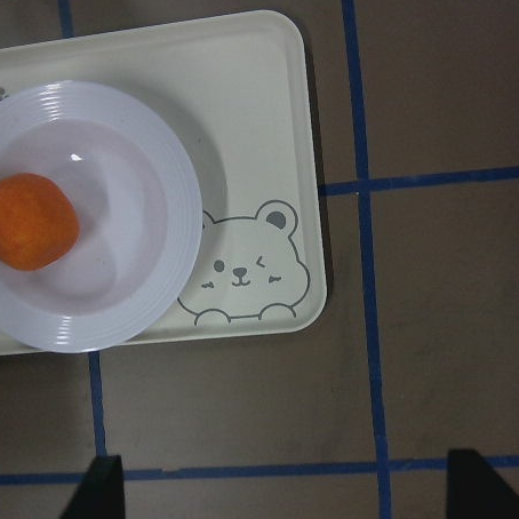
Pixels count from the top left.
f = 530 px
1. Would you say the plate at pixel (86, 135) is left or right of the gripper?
left
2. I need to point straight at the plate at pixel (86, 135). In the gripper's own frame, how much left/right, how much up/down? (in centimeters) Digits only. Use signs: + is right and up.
-14.6, 14.1
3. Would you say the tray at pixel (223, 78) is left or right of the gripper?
left
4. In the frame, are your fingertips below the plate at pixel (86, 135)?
yes
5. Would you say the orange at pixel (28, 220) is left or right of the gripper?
left
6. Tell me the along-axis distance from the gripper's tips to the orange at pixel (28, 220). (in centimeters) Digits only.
24.9
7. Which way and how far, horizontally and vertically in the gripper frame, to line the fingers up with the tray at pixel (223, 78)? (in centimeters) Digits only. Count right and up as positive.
-2.9, 18.8
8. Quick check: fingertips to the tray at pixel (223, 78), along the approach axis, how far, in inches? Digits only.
12.2
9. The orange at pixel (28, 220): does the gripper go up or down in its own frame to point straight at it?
up
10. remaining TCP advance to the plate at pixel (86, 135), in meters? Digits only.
0.310
